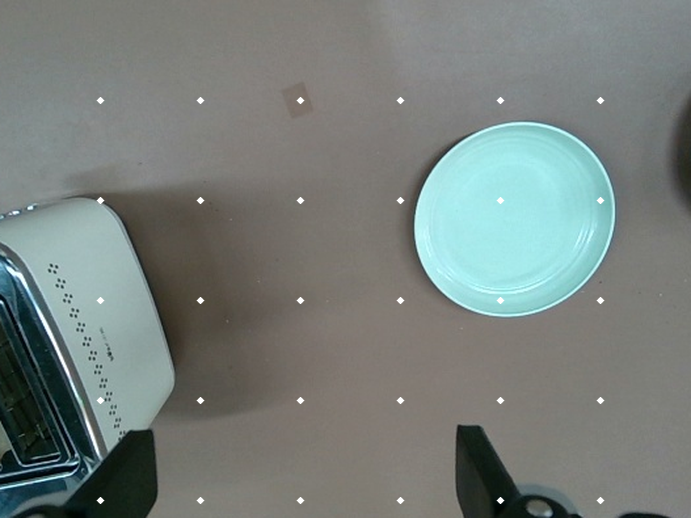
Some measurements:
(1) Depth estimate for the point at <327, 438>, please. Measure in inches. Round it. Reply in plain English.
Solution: That's 24 inches.
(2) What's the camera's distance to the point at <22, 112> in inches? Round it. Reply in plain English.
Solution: 20 inches.
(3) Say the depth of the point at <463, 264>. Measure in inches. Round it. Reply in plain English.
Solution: About 21 inches from the camera.
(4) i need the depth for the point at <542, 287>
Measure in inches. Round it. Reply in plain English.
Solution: Its depth is about 21 inches.
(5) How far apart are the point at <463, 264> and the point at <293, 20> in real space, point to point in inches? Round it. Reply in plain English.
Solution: It comes to 12 inches.
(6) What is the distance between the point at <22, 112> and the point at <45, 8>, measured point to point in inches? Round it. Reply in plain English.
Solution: I'd say 4 inches.
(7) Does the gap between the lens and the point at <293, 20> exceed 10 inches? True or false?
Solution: true
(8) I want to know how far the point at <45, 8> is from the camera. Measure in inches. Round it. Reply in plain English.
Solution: 19 inches.
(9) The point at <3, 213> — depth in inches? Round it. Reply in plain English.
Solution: About 21 inches.
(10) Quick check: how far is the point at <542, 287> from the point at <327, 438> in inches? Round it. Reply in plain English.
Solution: Around 12 inches, point to point.
